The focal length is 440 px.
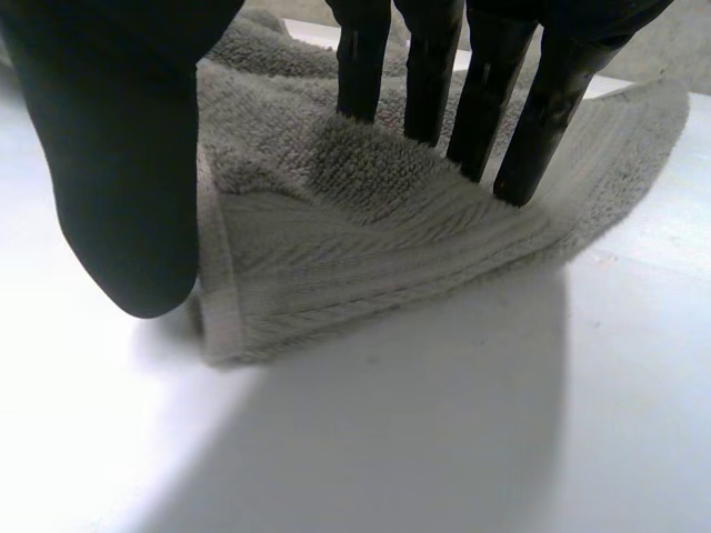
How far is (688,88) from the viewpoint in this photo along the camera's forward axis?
56.2 cm

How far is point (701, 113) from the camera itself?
510mm

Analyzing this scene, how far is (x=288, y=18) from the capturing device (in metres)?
0.722

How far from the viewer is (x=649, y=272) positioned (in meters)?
0.330
